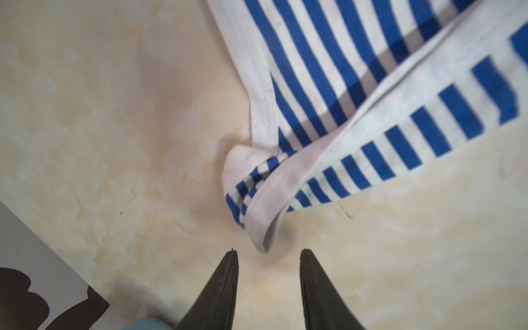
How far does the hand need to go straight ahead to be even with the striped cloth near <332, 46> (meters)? The striped cloth near <332, 46>: 0.016 meters.
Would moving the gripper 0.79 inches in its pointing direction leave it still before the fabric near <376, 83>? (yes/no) no
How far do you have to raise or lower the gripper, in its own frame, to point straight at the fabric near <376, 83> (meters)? In gripper coordinates, the vertical correction needed to align with the fabric near <376, 83> is 0.080 meters up.
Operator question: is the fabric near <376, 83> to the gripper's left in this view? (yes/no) no
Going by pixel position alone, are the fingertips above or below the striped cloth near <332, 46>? The fingertips appear below the striped cloth near <332, 46> in the picture.
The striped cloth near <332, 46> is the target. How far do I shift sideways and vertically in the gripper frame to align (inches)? You'd move 1.0 inches to the right and 3.6 inches up.
